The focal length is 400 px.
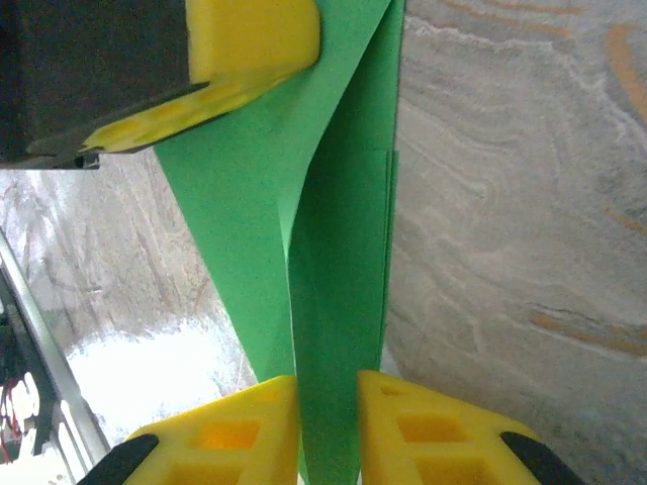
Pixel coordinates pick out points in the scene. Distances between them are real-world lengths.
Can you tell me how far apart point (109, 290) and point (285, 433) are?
0.590 feet

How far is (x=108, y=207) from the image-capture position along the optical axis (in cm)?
20.7

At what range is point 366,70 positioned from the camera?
0.298ft

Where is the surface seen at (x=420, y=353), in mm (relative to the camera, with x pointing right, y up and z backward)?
(22, -25, -90)

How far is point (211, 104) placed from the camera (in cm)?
9.7

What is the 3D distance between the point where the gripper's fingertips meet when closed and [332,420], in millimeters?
11

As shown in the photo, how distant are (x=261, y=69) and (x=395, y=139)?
0.034 metres

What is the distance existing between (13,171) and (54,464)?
0.249 metres

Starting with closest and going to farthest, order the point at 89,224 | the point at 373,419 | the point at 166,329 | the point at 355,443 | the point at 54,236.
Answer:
the point at 373,419 → the point at 355,443 → the point at 166,329 → the point at 89,224 → the point at 54,236

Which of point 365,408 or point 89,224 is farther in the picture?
point 89,224

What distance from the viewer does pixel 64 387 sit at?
280 millimetres

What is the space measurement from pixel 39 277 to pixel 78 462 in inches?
5.53

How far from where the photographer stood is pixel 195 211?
0.482ft

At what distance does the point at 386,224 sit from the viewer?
9.2 cm

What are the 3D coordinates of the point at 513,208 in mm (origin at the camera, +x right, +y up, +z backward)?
(36, 7, -75)

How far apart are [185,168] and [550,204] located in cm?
12.2

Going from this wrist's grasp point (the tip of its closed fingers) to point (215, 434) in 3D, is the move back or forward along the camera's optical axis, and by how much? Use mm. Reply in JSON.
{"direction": "back", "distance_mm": 21}

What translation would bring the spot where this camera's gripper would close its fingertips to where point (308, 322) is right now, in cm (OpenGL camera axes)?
(-0.5, 1.5, -0.9)

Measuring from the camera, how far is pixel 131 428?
0.664 ft

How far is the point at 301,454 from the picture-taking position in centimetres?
10.3

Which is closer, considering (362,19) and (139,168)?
(362,19)

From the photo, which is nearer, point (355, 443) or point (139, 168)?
point (355, 443)

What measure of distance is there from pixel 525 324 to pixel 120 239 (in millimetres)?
189

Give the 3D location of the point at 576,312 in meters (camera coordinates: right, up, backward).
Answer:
(0.045, -0.012, -0.069)

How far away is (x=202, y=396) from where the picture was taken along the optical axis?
15.4cm

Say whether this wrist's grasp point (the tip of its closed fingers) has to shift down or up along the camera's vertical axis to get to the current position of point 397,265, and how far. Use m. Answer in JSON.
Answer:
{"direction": "up", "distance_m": 0.030}

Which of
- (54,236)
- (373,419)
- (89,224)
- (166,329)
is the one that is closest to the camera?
(373,419)
